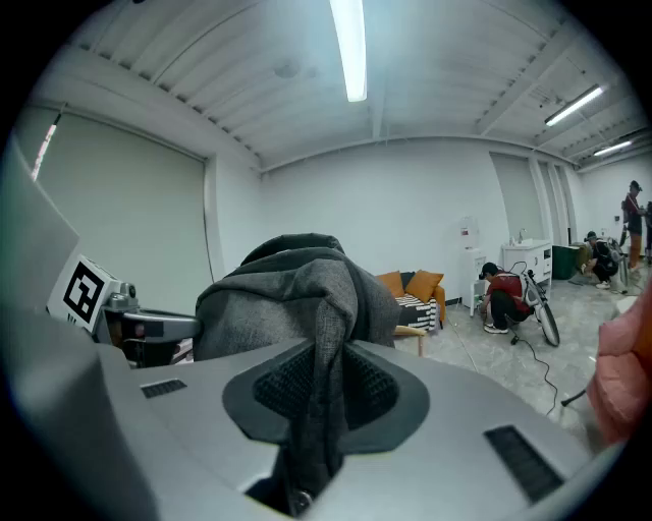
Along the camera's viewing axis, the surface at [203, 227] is 1.83 metres out.
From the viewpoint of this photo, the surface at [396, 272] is 2.52 metres away.
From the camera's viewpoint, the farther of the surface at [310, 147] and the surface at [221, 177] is the surface at [310, 147].
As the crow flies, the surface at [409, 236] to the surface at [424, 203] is 0.70 metres.
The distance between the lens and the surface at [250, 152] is 2.37 metres.
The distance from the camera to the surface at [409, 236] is 2.56 metres.
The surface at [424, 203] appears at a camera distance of 2.45 metres.
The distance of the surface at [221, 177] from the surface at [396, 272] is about 3.16 metres.
